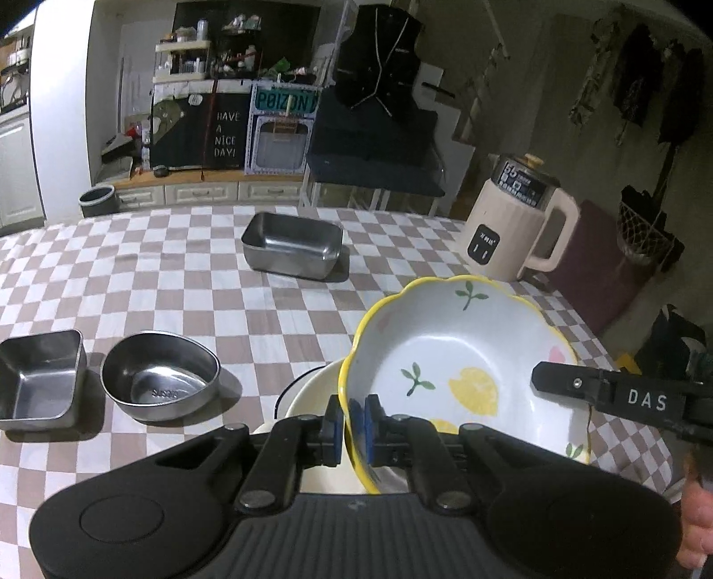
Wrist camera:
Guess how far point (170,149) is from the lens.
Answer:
156.0cm.
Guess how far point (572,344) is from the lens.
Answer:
48.5cm.
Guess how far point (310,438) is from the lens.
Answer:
10.2cm.
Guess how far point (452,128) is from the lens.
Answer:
188.5cm.
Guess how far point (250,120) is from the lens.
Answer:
155.2cm.
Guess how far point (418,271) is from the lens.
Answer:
52.0cm.
